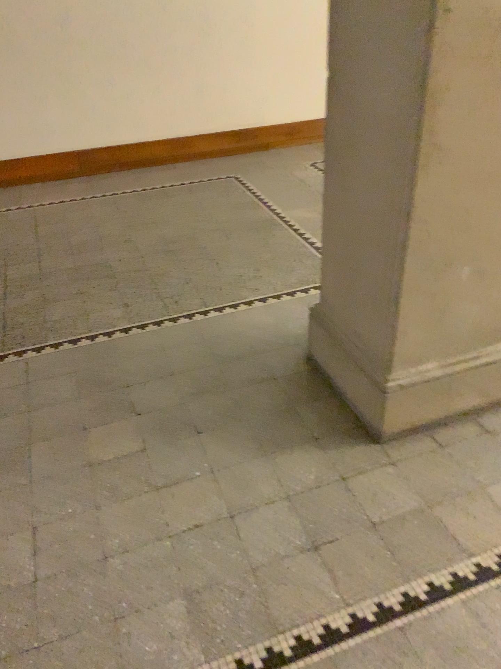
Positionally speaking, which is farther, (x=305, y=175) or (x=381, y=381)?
(x=305, y=175)

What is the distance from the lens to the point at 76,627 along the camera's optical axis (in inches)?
58.1

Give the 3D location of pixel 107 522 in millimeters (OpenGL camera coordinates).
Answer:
(-453, -620, -1757)

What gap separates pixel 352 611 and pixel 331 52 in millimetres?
1675

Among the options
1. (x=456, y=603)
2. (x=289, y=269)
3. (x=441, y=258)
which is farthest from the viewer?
(x=289, y=269)

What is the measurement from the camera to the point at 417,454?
6.41ft

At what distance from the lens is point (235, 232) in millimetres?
3707

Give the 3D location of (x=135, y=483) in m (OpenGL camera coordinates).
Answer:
(-0.39, -0.53, -1.89)

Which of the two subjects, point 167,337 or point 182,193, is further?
point 182,193

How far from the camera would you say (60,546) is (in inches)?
66.5

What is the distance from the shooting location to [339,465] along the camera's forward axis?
6.33ft

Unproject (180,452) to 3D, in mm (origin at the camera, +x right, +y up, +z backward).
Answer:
(-252, -453, -2008)

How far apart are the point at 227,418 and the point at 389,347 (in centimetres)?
70

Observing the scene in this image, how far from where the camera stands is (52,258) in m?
3.49

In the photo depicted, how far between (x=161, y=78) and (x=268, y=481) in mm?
4012

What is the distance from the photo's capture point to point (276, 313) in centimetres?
281

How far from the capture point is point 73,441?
2076mm

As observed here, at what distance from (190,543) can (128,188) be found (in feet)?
11.5

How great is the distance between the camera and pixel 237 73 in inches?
196

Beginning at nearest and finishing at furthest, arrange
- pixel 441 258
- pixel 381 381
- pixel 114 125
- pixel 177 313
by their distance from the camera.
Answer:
pixel 441 258, pixel 381 381, pixel 177 313, pixel 114 125

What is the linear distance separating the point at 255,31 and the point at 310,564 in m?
4.68

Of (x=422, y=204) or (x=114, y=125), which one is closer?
(x=422, y=204)

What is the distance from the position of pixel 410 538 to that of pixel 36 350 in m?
1.84
